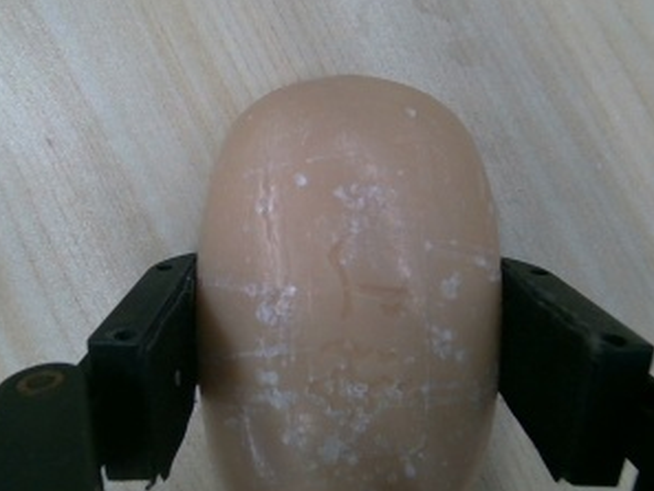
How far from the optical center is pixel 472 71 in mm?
111

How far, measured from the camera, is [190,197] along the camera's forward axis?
0.344 ft

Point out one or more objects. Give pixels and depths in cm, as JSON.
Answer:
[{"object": "soap bar", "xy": [349, 293], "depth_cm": 7.0}]

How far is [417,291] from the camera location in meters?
0.072

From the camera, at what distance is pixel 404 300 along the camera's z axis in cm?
7.1

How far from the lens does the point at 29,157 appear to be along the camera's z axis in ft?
0.330

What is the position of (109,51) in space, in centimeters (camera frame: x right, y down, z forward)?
(-4.8, -4.2, 10.2)

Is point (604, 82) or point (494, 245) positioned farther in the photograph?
point (604, 82)

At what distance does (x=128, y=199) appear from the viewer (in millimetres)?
103

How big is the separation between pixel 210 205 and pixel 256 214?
1.1cm

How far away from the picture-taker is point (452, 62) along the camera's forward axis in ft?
0.362

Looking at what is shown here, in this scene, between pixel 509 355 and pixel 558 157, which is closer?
pixel 509 355

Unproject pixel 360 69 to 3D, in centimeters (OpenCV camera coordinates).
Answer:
(0.7, -3.9, 10.8)

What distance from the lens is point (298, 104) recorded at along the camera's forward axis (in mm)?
76

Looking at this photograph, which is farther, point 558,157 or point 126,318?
point 558,157

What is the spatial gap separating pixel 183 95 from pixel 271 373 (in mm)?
66

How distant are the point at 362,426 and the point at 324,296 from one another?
20mm

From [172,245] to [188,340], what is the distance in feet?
0.110
